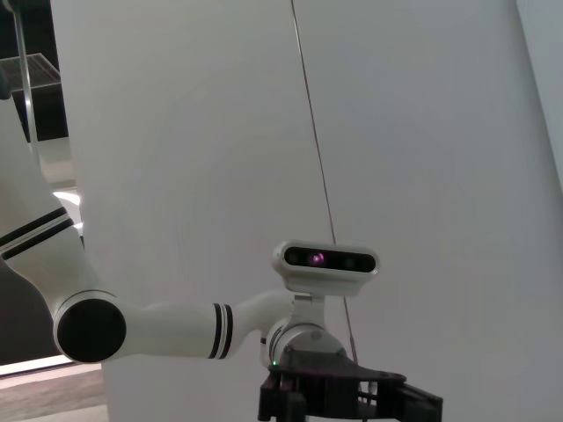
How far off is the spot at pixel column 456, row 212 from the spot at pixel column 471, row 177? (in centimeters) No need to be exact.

6 cm

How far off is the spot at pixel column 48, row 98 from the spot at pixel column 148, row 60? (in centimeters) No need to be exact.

328 cm

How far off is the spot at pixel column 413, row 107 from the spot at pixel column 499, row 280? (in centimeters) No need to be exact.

30 cm

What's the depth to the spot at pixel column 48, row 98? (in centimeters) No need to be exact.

373 cm

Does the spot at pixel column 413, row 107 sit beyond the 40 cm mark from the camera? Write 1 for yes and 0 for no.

1

